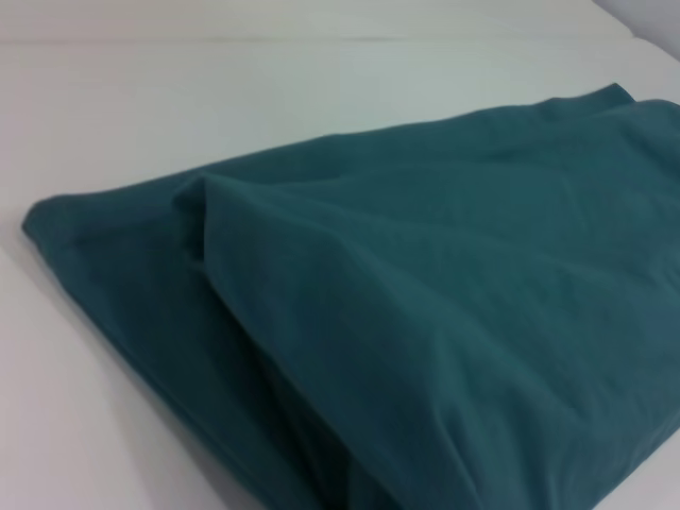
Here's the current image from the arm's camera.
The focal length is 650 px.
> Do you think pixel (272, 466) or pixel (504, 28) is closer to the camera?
The nearer to the camera, of pixel (272, 466) and pixel (504, 28), is pixel (272, 466).
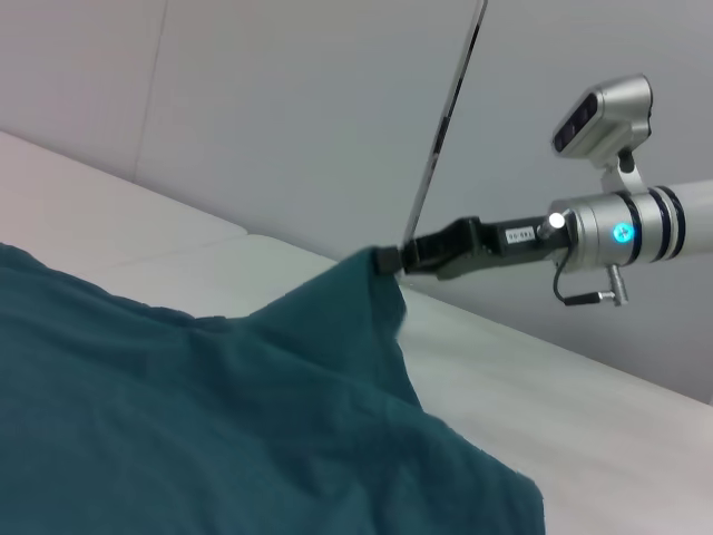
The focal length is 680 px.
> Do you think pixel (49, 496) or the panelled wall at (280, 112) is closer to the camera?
The nearer to the camera, of pixel (49, 496) and the panelled wall at (280, 112), is pixel (49, 496).
